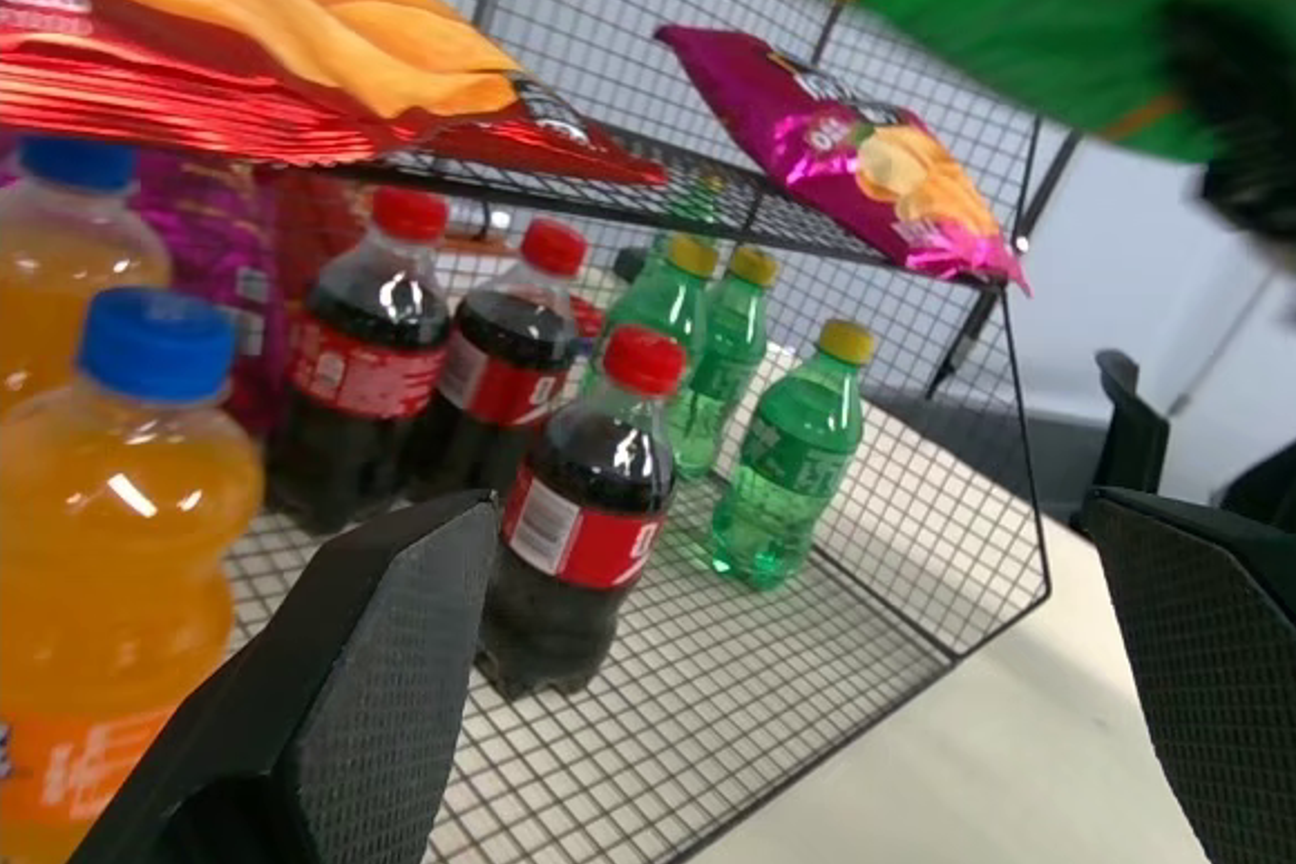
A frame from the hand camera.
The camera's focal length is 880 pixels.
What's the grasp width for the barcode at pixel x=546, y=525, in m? 0.022 m.
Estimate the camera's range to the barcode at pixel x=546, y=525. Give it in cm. 32.1 cm.
